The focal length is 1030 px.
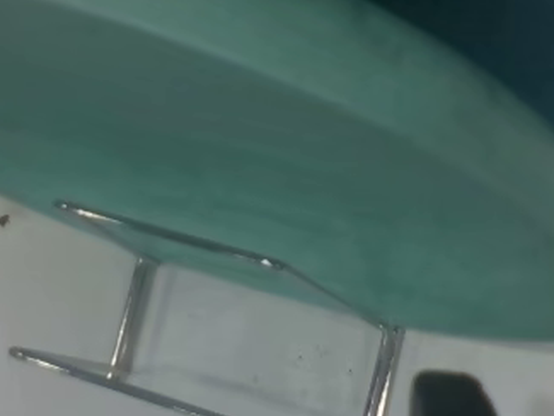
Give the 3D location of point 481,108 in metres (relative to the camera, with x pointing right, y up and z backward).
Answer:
(0.032, 0.016, -0.166)

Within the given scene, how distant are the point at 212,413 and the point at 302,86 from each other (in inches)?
8.00

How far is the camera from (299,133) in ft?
0.552

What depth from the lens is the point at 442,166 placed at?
16.2 centimetres

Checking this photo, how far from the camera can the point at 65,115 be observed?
20.5cm

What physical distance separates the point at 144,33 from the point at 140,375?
0.698 ft

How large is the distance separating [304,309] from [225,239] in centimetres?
7.1

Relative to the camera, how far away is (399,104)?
0.155m

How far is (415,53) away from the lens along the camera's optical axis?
163 mm

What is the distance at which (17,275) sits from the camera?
362 mm

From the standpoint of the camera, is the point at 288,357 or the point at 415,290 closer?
the point at 415,290

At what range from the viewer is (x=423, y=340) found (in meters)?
0.326

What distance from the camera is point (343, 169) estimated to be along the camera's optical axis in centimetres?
17.9

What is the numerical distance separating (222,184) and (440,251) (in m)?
0.047

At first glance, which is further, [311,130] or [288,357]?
[288,357]

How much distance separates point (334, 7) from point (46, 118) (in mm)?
78

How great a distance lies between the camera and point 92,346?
349 mm

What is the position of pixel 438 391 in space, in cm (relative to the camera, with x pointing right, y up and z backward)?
(1.8, -2.1, -11.9)

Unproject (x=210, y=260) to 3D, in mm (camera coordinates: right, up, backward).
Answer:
(-20, -16, -318)

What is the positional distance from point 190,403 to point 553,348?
11.5 cm

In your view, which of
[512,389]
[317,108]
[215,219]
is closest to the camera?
[317,108]

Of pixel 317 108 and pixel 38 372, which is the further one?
pixel 38 372

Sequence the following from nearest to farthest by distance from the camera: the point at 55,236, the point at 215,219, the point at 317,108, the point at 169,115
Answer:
the point at 317,108, the point at 169,115, the point at 215,219, the point at 55,236
